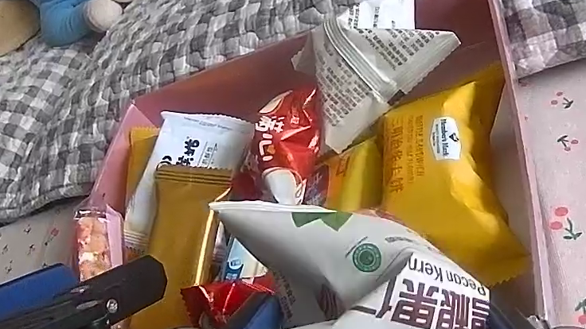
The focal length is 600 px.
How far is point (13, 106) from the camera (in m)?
0.571
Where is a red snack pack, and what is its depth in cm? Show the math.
Location: (283, 154)
Opposite edges: (254, 134), (317, 156)
Apparent size = √((317 - 254)² + (156 - 134)²) = 67 px
Physical size ≈ 3.2 cm
Distance from the camera = focal length × physical size / apparent size = 600 × 3.2 / 67 = 28.7 cm
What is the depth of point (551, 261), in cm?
24.7
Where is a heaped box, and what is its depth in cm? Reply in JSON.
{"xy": [238, 86], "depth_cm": 36.5}
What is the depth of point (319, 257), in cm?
13.0
